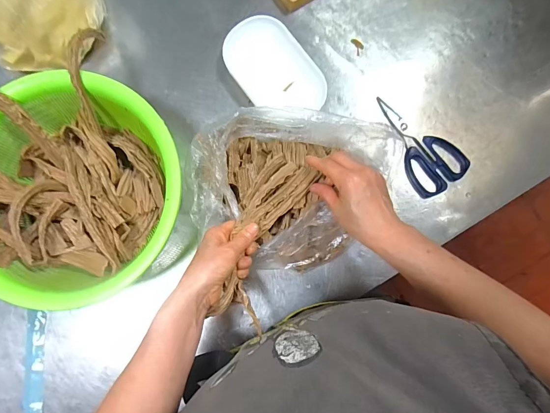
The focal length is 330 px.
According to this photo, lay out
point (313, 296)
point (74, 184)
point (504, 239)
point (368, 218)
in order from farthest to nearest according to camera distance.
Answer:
point (504, 239) → point (313, 296) → point (74, 184) → point (368, 218)

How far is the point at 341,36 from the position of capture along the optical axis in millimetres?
529

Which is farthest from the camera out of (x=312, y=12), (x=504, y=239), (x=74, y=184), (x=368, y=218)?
(x=504, y=239)

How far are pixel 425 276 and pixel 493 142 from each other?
299mm

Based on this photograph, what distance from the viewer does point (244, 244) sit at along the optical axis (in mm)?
391

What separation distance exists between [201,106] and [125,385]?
0.39 m

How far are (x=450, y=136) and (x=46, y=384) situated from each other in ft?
2.28

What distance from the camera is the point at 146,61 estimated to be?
53.6cm

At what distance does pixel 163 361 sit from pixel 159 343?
1.8 cm

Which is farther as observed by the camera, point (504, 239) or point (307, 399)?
point (504, 239)

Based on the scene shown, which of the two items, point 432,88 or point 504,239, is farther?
point 504,239

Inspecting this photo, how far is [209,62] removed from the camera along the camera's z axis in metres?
0.53

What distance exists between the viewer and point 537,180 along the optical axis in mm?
512

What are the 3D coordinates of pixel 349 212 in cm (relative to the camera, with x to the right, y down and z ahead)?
(8.2, 0.7, 37.3)

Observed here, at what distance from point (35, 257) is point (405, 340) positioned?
17.34 inches

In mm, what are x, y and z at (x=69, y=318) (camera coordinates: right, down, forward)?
(-300, 164, 468)

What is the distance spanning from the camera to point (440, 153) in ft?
1.66

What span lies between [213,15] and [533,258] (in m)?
1.38

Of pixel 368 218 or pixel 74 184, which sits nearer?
pixel 368 218

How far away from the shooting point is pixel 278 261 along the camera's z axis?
17.80 inches

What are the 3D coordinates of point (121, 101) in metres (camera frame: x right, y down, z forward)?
(-0.197, -0.134, 0.424)

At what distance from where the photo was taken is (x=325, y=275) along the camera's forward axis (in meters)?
0.48

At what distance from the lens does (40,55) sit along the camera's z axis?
0.49 m
